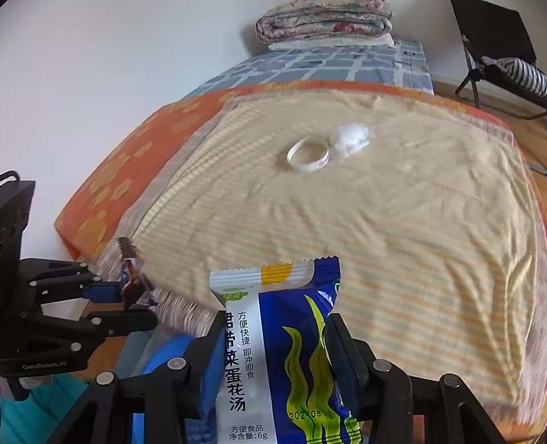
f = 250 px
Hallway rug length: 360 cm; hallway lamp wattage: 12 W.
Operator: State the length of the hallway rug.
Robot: 360 cm
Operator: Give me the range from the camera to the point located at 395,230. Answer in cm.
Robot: 23.8 cm
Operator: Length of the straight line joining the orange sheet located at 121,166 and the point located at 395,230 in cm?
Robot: 69.2 cm
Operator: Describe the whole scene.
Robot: A bed is covered with a cream, fringed cover over orange patterned fabric, with a folded blanket at the far end and a black chair behind it. A white ring and a small white object lie on the cover. In front, black gripper jaws are around a shiny blue, white and green packet, and another black robotic arm is at the left.
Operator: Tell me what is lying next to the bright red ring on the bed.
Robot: The ring on the bed is white, not red, and a small white object lies next to it.
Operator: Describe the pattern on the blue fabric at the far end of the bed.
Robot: A checked pattern of pale lines
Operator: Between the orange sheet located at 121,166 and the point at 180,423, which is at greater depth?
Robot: the orange sheet located at 121,166
